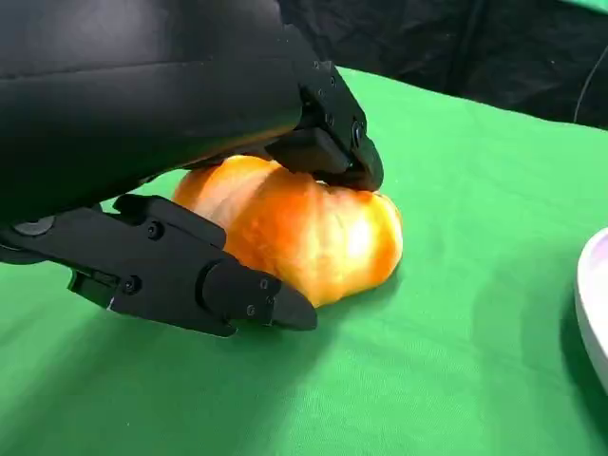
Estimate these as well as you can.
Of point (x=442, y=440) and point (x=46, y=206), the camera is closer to point (x=46, y=206).
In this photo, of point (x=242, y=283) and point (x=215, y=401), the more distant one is point (x=215, y=401).
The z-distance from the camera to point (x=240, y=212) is 14 cm.
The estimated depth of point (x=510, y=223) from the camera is 23 cm.
